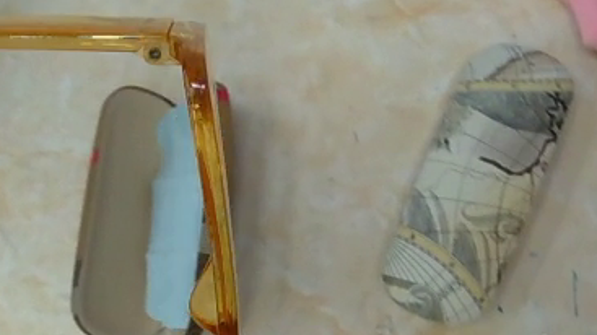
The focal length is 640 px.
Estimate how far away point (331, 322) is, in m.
0.369
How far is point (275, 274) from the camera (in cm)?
38.6
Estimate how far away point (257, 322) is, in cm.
38.1
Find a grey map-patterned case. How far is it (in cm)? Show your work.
Position in the image: (470, 204)
Endpoints: (424, 315), (533, 51)
Apparent span = √((533 − 424)² + (315 − 51)²) = 286 px
True span ≈ 15.5 cm
Distance = focal length × true span ÷ apparent span = 640 × 15.5 ÷ 286 = 34.7 cm
